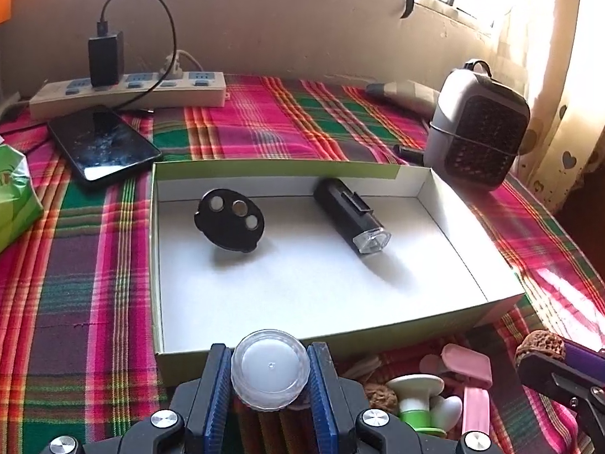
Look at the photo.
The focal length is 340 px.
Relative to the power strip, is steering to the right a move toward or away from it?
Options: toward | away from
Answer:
away from
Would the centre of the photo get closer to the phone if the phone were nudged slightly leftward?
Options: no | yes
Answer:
no
